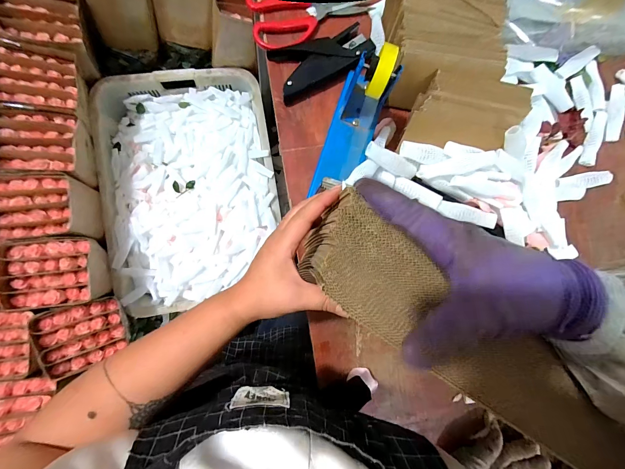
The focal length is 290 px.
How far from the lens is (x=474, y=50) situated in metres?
0.385

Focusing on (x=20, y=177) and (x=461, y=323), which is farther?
(x=20, y=177)

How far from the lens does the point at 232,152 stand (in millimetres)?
852

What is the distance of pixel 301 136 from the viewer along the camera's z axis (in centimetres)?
42.7

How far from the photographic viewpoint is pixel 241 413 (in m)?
0.200

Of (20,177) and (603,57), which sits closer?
(603,57)

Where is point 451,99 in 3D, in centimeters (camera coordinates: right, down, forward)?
(18.3, -17.8, 38.5)

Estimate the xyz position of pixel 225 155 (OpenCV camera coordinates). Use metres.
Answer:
(-0.255, -0.231, 0.859)

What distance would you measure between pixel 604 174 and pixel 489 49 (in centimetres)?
28.6

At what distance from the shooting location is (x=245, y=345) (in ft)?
1.888

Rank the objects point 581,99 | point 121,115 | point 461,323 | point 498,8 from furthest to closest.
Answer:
point 121,115
point 581,99
point 498,8
point 461,323

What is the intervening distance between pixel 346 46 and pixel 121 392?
49.0 centimetres

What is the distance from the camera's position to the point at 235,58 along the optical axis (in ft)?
2.719

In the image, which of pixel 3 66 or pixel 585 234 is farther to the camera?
pixel 3 66

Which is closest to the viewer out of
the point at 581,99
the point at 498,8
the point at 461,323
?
the point at 461,323

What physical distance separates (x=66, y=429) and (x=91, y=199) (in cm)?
68.3

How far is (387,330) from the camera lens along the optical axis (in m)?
0.207

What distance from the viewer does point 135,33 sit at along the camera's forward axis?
2.681ft

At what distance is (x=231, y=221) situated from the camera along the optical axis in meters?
0.843

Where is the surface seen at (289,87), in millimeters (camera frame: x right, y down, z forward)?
(-33, -207, 412)

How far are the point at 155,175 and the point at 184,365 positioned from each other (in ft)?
2.394

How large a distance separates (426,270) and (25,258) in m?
0.815

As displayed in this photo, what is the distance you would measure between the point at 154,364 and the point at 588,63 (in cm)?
75.6
